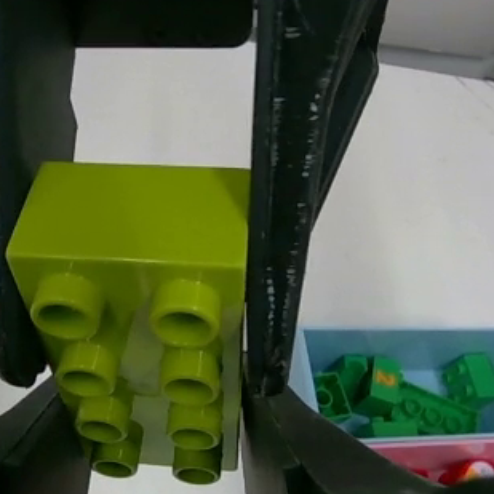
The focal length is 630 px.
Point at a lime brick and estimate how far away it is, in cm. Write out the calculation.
Position in the image: (125, 254)
Edges: (32, 318), (240, 327)
Apparent size = √((240 − 32)² + (327 − 318)²) = 208 px
Real size ≈ 3.0 cm
Depth = focal length × real size / apparent size = 630 × 3.0 / 208 = 9.1 cm
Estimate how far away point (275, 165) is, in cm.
8.4
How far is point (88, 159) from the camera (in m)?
0.511
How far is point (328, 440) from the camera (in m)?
0.092
